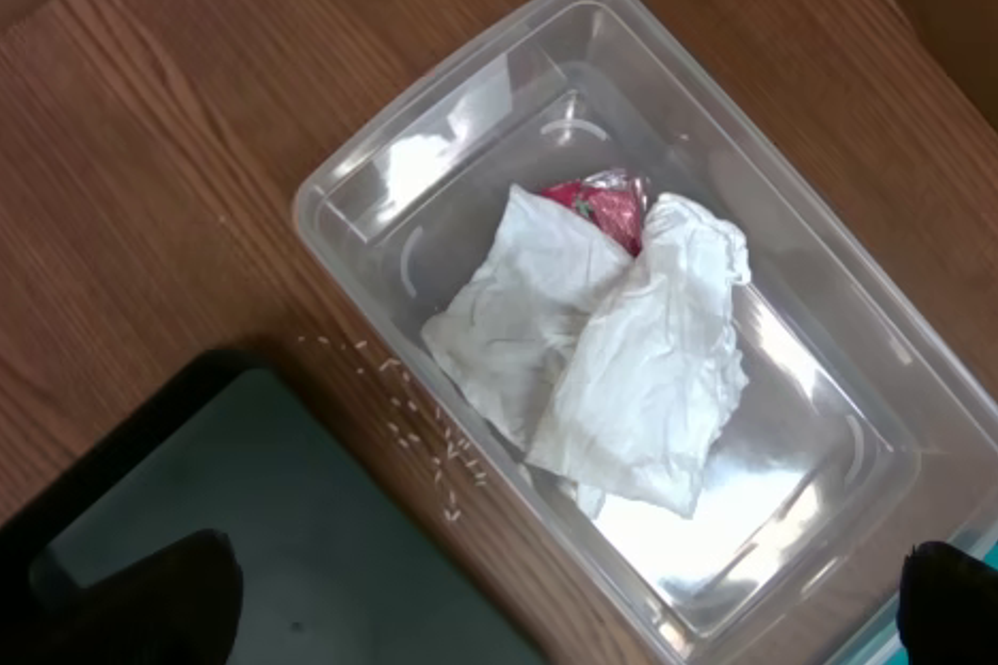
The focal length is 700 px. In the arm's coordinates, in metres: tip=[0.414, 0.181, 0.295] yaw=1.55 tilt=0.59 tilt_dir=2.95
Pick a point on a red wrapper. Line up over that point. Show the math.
Red wrapper: pixel (606, 197)
Going straight down, the gripper lands at: (517, 457)
Gap right in the picture ≈ 0.048 m
Gap up in the picture ≈ 0.140 m
Picture right, in the arm's axes = (cos(yaw), sin(yaw)) = (cos(1.55), sin(1.55)) = (0.021, 1.000)
Picture up, in the arm's axes = (-sin(yaw), cos(yaw)) = (-1.000, 0.021)
Move = gap right × picture right + gap up × picture up = 0.048 × (0.021, 1.000) + 0.140 × (-1.000, 0.021) = (-0.139, 0.051) m
Target = tip + move = (0.414, 0.181) + (-0.139, 0.051) = (0.275, 0.232) m
Distance to move = √((-0.139)² + 0.051²) = 0.148 m
Lined up before the move (within 0.02 m)? 0.148 ≥ 0.02, so no
